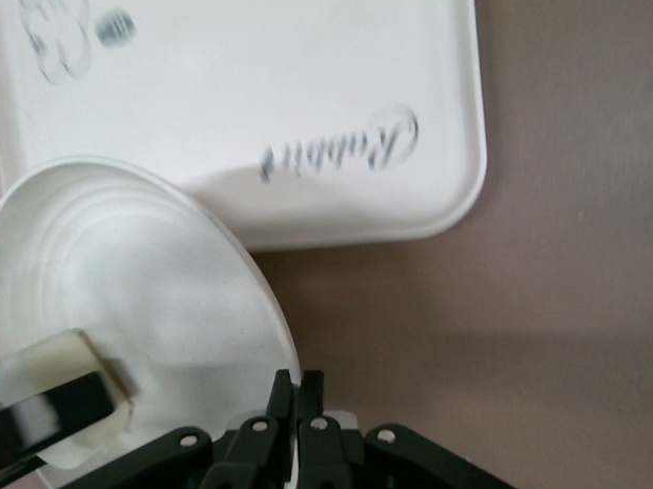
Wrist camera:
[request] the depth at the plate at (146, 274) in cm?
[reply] 18.6
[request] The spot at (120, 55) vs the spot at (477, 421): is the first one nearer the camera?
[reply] No
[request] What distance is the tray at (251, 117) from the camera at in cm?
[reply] 22.4
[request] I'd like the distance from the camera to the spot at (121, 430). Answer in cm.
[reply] 20.7
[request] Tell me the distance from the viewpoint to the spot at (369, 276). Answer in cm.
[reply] 21.8
